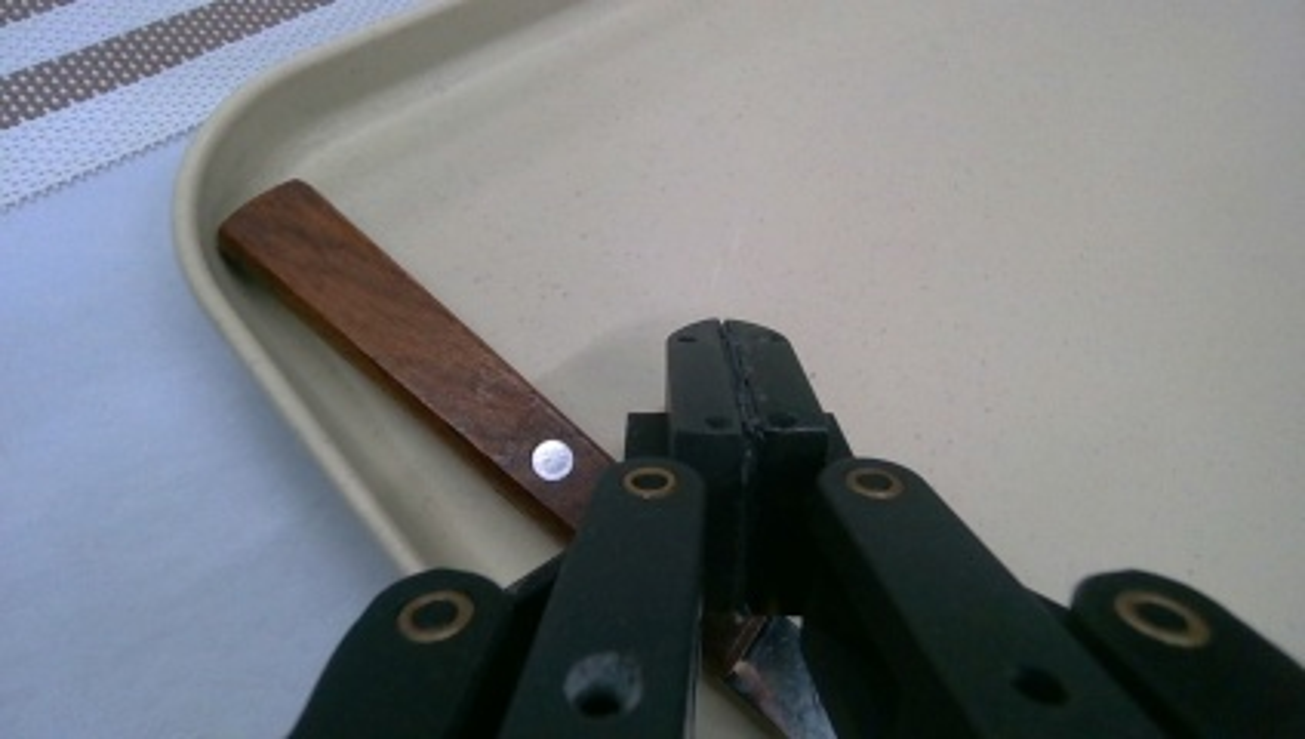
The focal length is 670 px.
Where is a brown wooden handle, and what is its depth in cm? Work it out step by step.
Position in the image: (287, 238)
Edge pixels: (388, 389), (452, 314)
Size in the image = sqrt((452 - 388)**2 + (389 - 314)**2) = 99 px
Real size ~ 1.4 cm
Distance from the camera = focal length * real size / size in the image = 670 * 1.4 / 99 = 9.5 cm
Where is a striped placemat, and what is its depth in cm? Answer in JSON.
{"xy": [121, 69], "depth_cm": 12.1}
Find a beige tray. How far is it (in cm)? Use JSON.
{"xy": [977, 192], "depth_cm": 14.7}
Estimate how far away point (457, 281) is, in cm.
11.5
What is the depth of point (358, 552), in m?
0.097
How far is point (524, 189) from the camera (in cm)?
12.5
